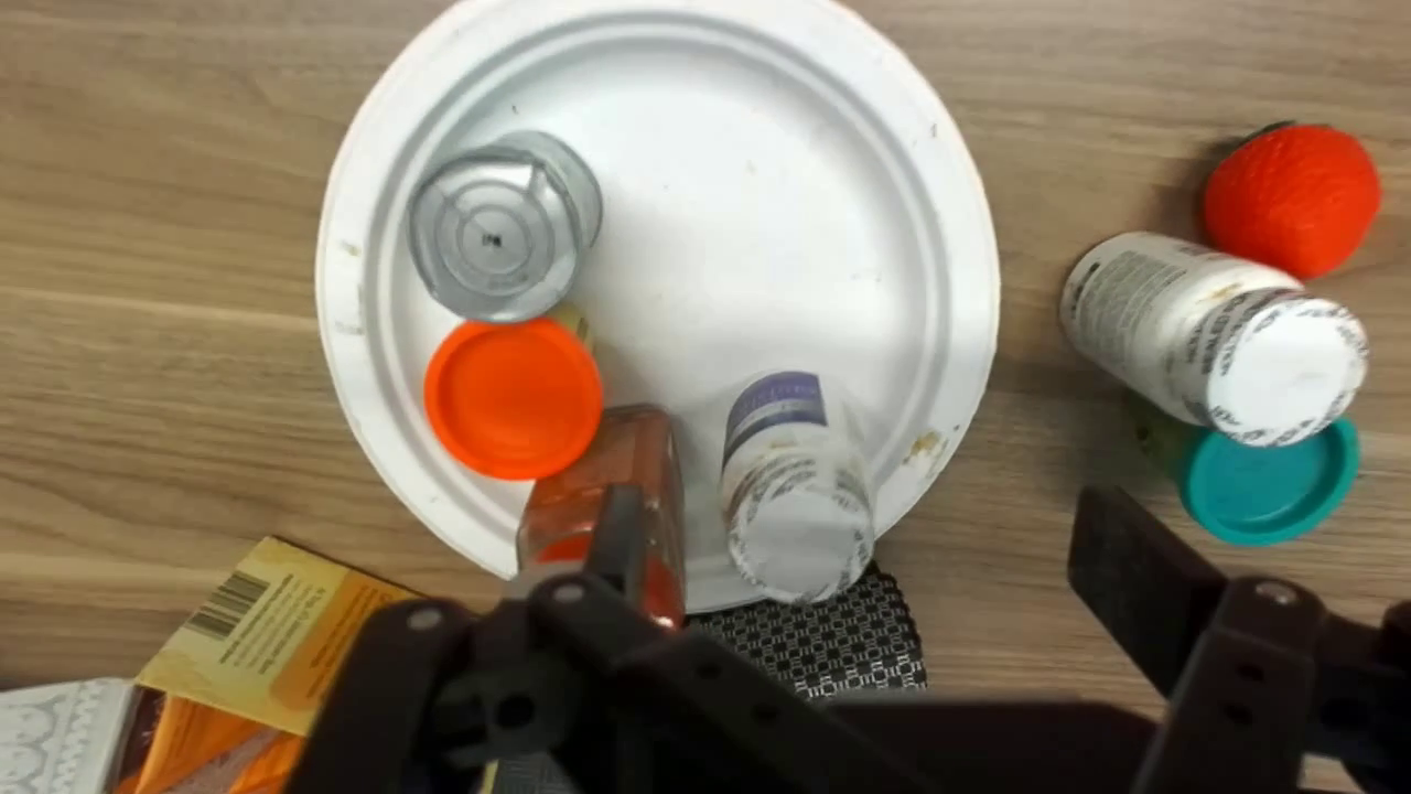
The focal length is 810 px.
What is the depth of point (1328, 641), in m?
0.11
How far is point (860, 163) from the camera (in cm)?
25.5
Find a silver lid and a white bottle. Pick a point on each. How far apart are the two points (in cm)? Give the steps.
Silver lid: pixel (507, 207), depth ≈ 20.3 cm
White bottle: pixel (1241, 351), depth ≈ 20.2 cm
Gap across the image ≈ 18.7 cm
Depth gap = 20.3 - 20.2 = 0.1 cm
Total distance = √(gap across the image² + depth gap²) = √(18.7² + 0.1²) = 18.7 cm
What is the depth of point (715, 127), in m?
0.26
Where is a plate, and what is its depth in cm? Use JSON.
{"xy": [790, 255], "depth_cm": 27.3}
